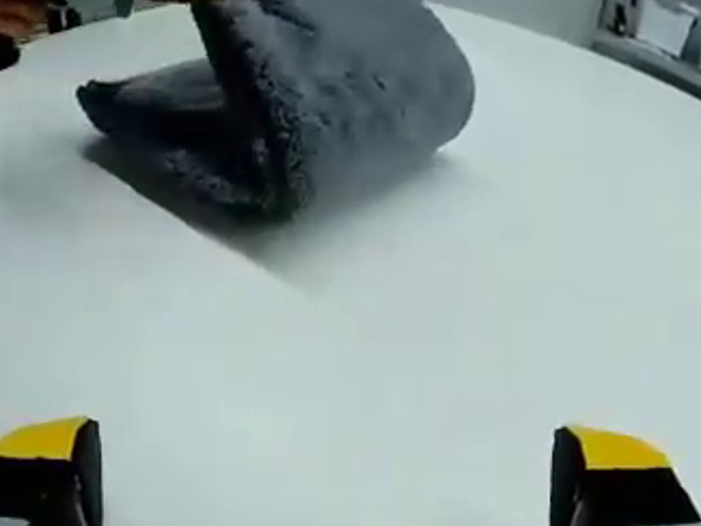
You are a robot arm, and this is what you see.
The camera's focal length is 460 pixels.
Distance, the white tabletop at pixel <497, 350> to the spot at pixel <583, 46> in inches?
101.7

At what distance from the camera does the white tabletop at pixel <497, 350> appear in inches?
8.2

How far from the camera would you say the spot at pixel <557, 167> is in inches?
14.1

How far from the camera would you say the spot at pixel <400, 208> is in inches?
11.3

Compared to the spot at pixel <264, 199>, how much farther from the lens is the spot at pixel <583, 46> in inches?
73.4

What distance separates the spot at pixel <154, 177> from the camera in inches?
11.1

How far from the camera would you say the spot at pixel <175, 31> is in inches?
22.6

depth from camera for the spot at pixel <546, 524>
In inches, please.
5.6

